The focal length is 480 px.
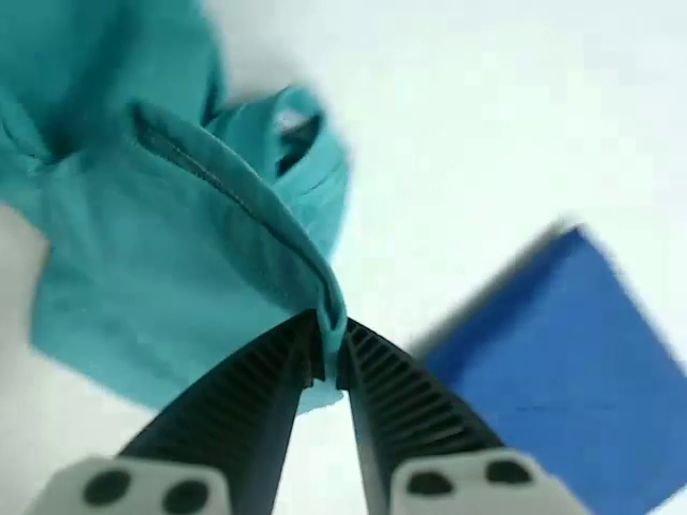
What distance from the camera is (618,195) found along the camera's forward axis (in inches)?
10.21

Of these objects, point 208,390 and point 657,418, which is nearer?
point 208,390

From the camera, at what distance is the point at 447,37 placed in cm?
22.8

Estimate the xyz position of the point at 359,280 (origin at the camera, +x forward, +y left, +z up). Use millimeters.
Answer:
(239, -2, -11)

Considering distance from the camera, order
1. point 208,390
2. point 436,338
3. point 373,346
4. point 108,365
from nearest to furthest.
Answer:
point 208,390 → point 373,346 → point 108,365 → point 436,338

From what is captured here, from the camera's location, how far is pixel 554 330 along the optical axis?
0.244 meters

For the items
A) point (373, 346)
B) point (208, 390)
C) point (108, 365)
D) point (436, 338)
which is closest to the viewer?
point (208, 390)

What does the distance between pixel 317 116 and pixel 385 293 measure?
0.091 m

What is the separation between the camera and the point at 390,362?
0.113 m

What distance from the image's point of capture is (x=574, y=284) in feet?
0.806

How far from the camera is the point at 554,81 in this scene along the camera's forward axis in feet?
0.793

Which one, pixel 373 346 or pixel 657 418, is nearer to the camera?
pixel 373 346

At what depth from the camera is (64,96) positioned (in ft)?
0.634

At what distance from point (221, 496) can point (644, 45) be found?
0.928 ft

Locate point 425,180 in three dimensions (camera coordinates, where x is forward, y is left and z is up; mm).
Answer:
(238, -35, 38)

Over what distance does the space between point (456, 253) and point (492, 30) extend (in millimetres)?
108

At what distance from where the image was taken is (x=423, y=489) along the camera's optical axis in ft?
0.235

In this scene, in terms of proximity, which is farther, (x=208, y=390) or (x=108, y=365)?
(x=108, y=365)

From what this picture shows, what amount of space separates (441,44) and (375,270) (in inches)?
4.40

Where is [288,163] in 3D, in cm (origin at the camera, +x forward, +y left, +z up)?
(20.8, 2.8, 4.1)

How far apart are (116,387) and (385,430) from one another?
167 mm

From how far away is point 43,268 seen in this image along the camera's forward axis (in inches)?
8.17

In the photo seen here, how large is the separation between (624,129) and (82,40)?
0.257m
